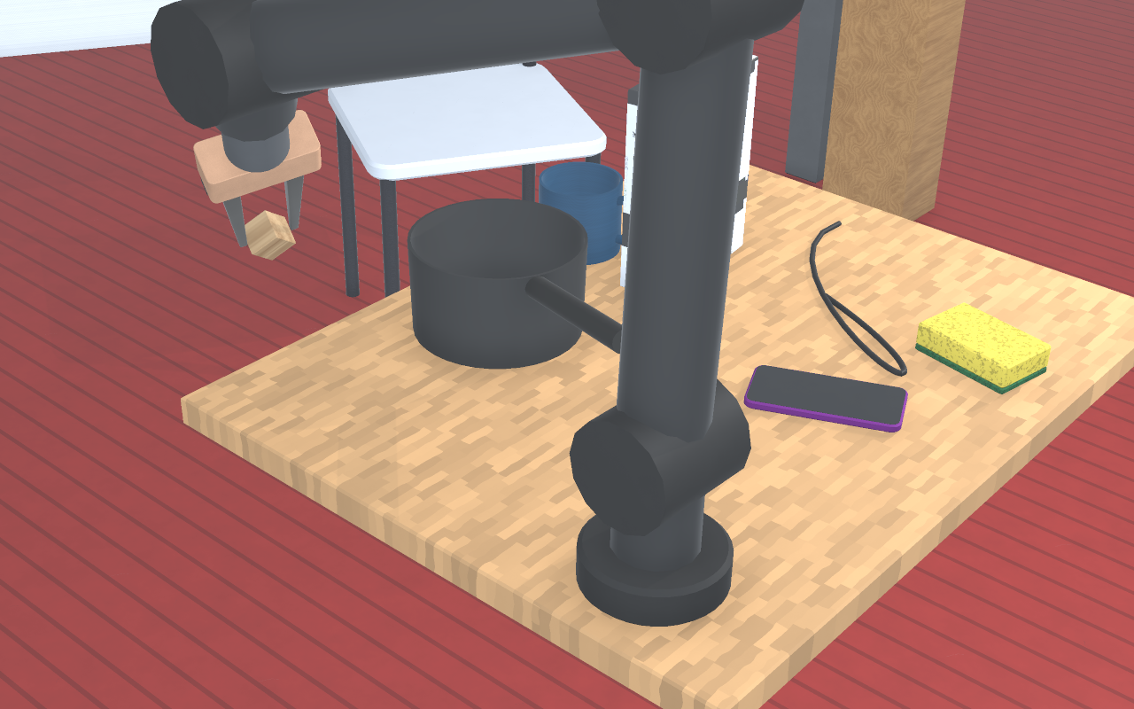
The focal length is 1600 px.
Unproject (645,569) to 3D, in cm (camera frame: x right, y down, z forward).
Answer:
(5.8, 15.8, 118.1)

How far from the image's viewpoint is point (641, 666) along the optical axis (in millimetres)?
1145

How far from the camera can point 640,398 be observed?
110.8cm

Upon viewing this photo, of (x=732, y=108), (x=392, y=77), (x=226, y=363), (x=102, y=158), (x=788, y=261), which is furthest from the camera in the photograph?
(x=102, y=158)

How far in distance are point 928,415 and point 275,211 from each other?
2.45m

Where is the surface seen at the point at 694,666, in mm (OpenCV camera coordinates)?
(91, 223, 1143)

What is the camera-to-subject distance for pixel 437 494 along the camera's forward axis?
1.32 metres

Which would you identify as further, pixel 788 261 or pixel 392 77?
pixel 788 261

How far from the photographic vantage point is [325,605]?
2.46m

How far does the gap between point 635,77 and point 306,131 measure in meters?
3.18

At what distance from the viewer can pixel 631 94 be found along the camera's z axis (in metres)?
1.52

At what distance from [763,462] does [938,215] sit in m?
2.45

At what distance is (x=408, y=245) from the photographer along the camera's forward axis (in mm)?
1491

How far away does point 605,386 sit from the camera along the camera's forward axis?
146.3 cm

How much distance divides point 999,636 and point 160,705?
124.6 cm

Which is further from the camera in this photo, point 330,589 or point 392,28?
point 330,589

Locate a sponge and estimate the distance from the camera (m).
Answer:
(982,347), 1.478 m

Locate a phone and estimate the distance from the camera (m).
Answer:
(827, 398), 1.438 m

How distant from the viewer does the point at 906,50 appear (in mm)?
3421
